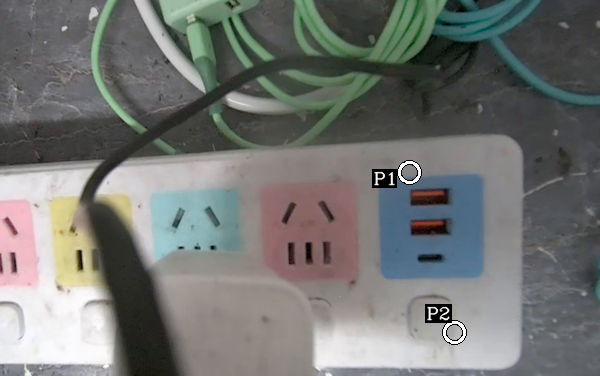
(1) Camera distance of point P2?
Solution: 15 cm.
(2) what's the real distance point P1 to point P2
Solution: 6 cm.
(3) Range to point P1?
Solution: 15 cm.
